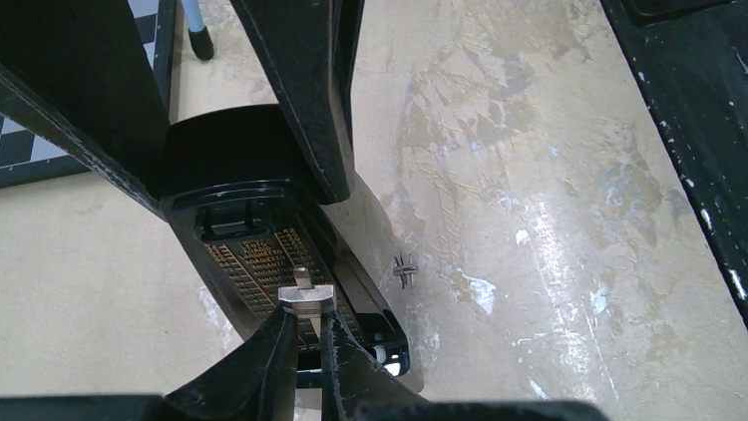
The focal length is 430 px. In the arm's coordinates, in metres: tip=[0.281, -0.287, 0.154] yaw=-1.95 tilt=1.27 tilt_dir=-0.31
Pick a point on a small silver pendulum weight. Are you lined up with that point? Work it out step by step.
Small silver pendulum weight: at (306, 297)
Going straight down, the gripper lands at: (308, 313)
Offset right in the picture ≈ 0.004 m
Offset up in the picture ≈ 0.001 m
Picture right, in the arm's axes = (cos(yaw), sin(yaw)) = (cos(-1.95), sin(-1.95)) = (-0.370, -0.929)
Picture up, in the arm's axes = (-sin(yaw), cos(yaw)) = (0.929, -0.370)
Move = offset right × picture right + offset up × picture up = 0.004 × (-0.370, -0.929) + 0.001 × (0.929, -0.370) = (-0.001, -0.004) m
New position = tip + move = (0.281, -0.287) + (-0.001, -0.004) = (0.280, -0.291) m
Length of the move = √((-0.001)² + (-0.004)²) = 0.004 m
Lined up (within 0.02 m)? 0.004 < 0.02, so yes
